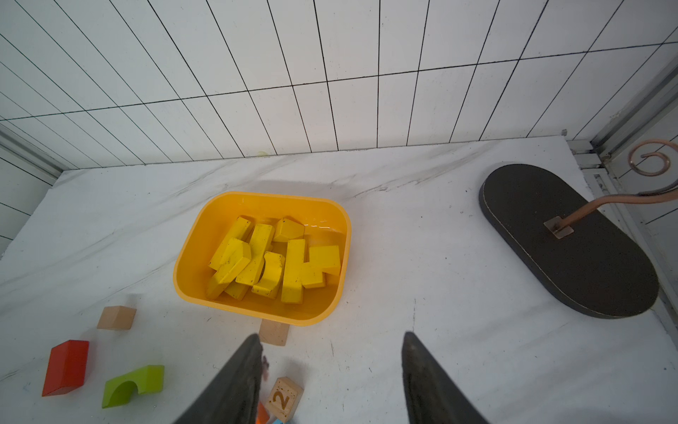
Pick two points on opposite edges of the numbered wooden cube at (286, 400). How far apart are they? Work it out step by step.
Actual size ≈ 3.4 cm
Edges: (270, 393), (297, 405)
Size in the image = sqrt((297 - 270)^2 + (405 - 393)^2) = 30 px
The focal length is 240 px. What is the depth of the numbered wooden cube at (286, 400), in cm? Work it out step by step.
Depth = focal length * actual size / size in the image = 240 * 3.4 / 30 = 27.2 cm
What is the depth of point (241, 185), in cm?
47.9
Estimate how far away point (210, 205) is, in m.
0.385
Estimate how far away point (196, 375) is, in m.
0.329
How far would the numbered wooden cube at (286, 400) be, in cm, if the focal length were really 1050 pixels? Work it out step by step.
Depth = focal length * actual size / size in the image = 1050 * 3.4 / 30 = 119.0 cm
